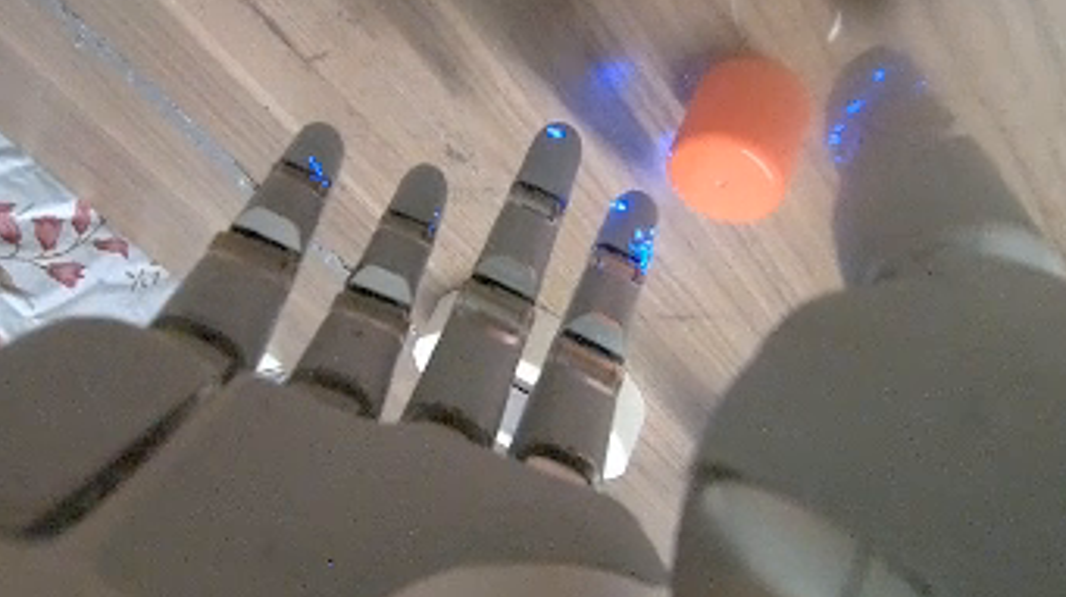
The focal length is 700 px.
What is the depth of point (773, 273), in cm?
20.9
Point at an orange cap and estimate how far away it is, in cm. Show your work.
Position in the image: (751, 110)
Edges: (686, 118), (794, 159)
Span in the image = sqrt((794 - 686)^2 + (159 - 118)^2) = 116 px
Physical span: about 2.4 cm
Depth = focal length * physical span / span in the image = 700 * 2.4 / 116 = 14.5 cm
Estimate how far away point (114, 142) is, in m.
0.397
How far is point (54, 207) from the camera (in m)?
0.524
